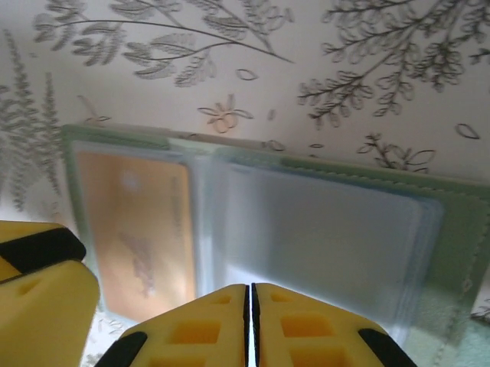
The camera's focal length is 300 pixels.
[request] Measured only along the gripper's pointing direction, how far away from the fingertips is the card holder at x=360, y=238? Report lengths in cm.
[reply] That'd be 0.8 cm.
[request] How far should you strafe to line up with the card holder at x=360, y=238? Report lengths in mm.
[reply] It comes to 34 mm right.
